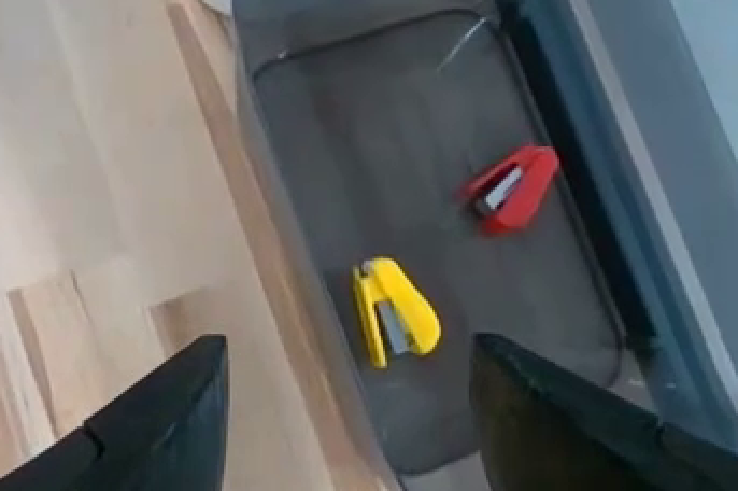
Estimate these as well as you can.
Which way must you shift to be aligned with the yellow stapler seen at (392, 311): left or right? right
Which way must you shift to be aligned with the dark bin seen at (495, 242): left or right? right
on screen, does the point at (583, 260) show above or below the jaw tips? above
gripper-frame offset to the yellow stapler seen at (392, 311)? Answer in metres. right by 0.026 / down by 0.058 / forward by 0.136
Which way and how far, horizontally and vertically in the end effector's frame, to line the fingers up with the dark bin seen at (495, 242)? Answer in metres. right by 0.073 / down by 0.045
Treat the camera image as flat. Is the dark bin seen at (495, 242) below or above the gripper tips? above
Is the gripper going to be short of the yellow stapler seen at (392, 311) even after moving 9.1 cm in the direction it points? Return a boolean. true
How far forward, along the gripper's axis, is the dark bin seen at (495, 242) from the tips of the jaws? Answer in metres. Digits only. 0.174
